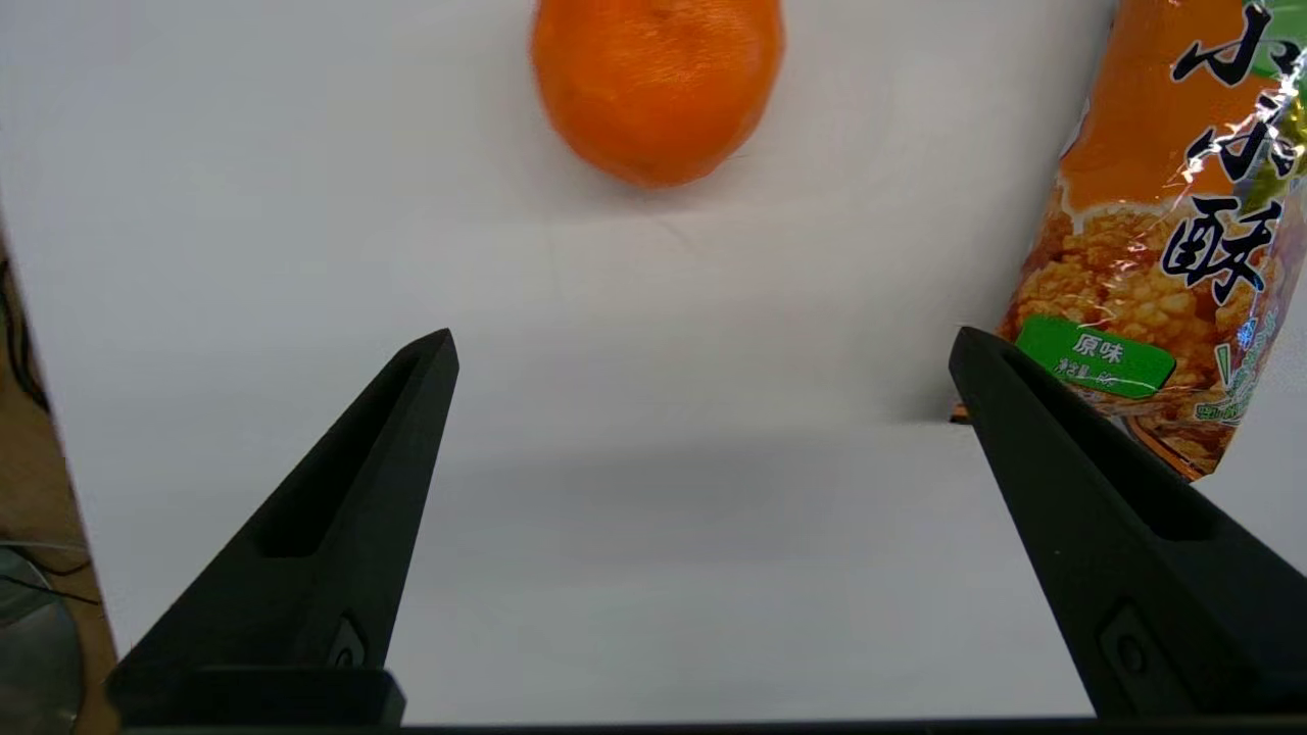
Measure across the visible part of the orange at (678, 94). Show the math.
Actual size ≈ 6.4 cm
Edges: (538, 94), (770, 94)
Size in the image = 770 - 538 = 232 px
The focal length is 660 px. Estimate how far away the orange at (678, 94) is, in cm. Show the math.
Depth = focal length * actual size / size in the image = 660 * 6.4 / 232 = 18.2 cm
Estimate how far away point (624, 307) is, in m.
0.248
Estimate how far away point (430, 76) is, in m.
0.232
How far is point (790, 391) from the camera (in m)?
0.253
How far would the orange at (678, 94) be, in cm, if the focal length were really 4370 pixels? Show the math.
Depth = focal length * actual size / size in the image = 4370 * 6.4 / 232 = 120.6 cm
